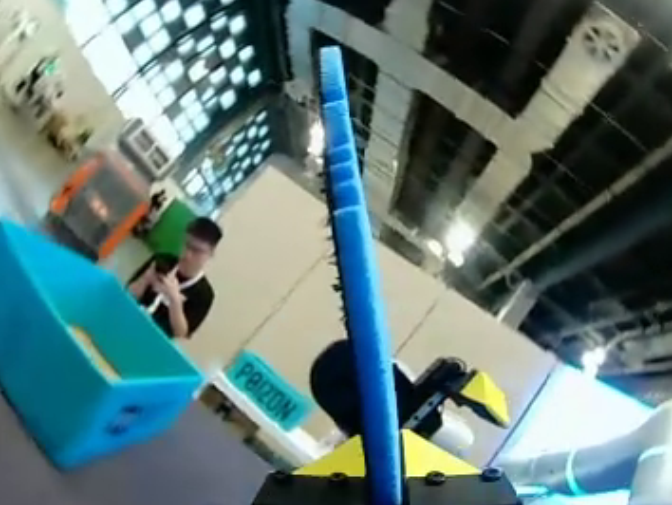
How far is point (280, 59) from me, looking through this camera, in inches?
285.9
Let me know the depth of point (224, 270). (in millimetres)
2683
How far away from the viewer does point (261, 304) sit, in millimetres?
2562
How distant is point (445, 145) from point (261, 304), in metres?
5.116
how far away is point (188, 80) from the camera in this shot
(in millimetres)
6458
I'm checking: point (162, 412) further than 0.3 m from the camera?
Yep.
